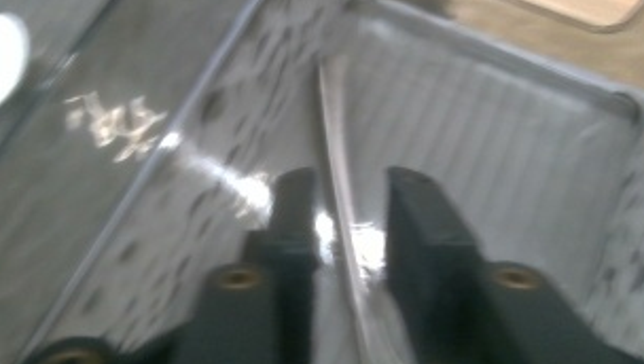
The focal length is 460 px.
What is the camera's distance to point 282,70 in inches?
7.60

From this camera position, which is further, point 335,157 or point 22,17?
point 22,17

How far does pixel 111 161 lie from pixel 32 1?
124 millimetres

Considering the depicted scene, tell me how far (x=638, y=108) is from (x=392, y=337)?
0.15 meters

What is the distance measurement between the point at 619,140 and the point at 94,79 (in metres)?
0.22

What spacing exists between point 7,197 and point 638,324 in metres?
0.20

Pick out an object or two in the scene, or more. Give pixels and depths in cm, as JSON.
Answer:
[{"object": "knife", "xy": [342, 164], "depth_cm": 20.8}]

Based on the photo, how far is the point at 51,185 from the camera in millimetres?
156

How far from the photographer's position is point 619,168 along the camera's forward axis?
206mm

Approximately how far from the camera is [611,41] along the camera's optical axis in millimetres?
197

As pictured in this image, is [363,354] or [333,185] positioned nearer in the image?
[363,354]

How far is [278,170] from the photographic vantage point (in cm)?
20.6

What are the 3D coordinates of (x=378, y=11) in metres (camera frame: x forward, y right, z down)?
(0.232, 0.028, -0.087)

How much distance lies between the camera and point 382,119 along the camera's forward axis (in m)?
0.21

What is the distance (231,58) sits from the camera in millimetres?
142

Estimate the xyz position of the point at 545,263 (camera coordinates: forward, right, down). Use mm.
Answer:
(194, 93, 34)

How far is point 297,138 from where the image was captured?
8.32 inches

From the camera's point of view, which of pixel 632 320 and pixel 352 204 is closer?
pixel 632 320
